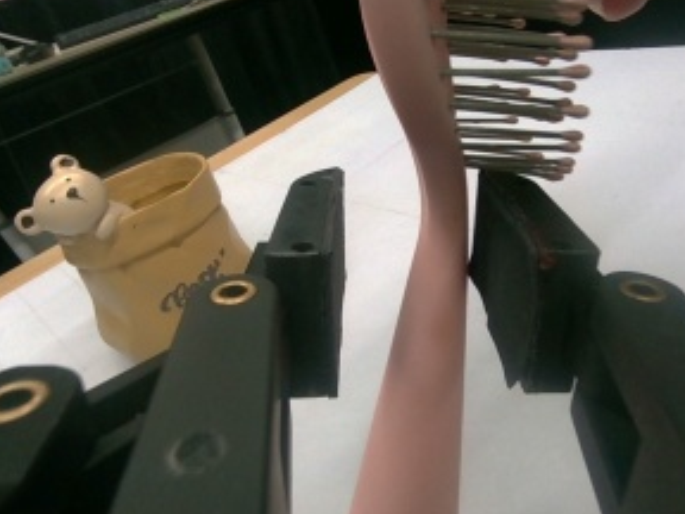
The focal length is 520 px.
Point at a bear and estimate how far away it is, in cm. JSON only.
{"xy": [72, 210], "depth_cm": 20.3}
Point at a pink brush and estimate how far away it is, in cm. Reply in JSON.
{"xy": [469, 103], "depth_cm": 9.2}
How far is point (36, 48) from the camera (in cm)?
118.9
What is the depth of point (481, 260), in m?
0.102
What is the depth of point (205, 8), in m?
1.368
